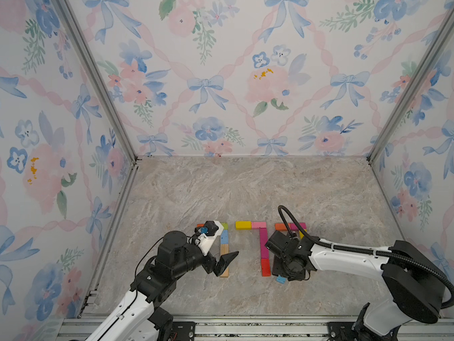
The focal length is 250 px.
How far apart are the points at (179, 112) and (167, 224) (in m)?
0.474
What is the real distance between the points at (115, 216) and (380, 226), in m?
1.104
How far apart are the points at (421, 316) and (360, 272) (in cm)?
11.8
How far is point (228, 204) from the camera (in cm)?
106.5
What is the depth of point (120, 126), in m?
1.099
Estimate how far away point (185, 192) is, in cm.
110.3
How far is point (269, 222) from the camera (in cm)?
101.2
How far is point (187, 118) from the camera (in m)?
1.107
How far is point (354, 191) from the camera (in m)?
1.112
